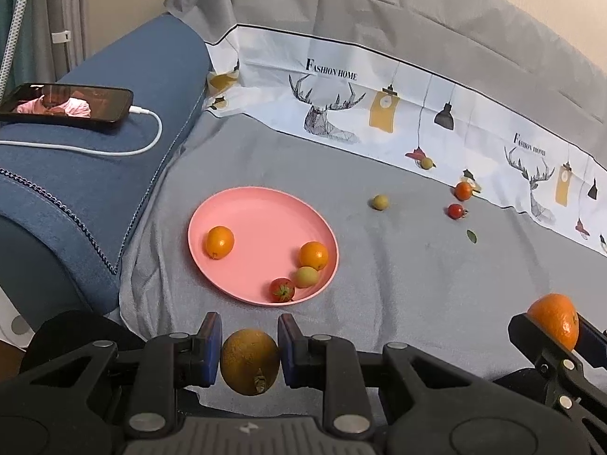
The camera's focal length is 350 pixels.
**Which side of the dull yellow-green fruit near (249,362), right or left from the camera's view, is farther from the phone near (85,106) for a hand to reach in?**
right

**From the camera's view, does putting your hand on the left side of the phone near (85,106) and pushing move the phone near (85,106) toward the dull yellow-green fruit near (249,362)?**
yes

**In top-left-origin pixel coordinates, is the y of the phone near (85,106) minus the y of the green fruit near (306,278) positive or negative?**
negative

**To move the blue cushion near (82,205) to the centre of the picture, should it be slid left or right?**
right

